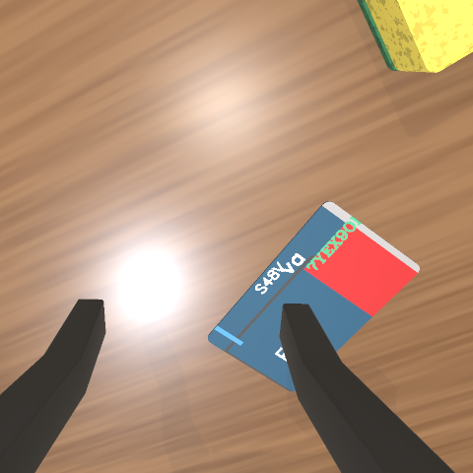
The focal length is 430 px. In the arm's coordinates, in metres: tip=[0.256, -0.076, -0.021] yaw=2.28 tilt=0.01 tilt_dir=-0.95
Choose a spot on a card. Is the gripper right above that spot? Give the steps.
Card: pixel (318, 277)
Going straight down, the gripper lands at: (194, 262)
Gap right in the image ≈ 0.055 m
Gap up in the image ≈ -0.006 m
Image right, in the arm's axes = (cos(yaw), sin(yaw)) = (cos(2.28), sin(2.28)) = (-0.651, 0.759)
Image up, in the arm's axes = (-sin(yaw), cos(yaw)) = (-0.759, -0.651)
Move = gap right · image right + gap up · image up = 0.055 · (-0.651, 0.759) + (-0.006) · (-0.759, -0.651) = (-0.031, 0.046) m
Goal = tip + move = (0.256, -0.076) + (-0.031, 0.046) = (0.225, -0.030) m
Length of the move = √((-0.031)² + 0.046²) = 0.055 m
Lined up (within 0.02 m)? 0.055 ≥ 0.02, so no
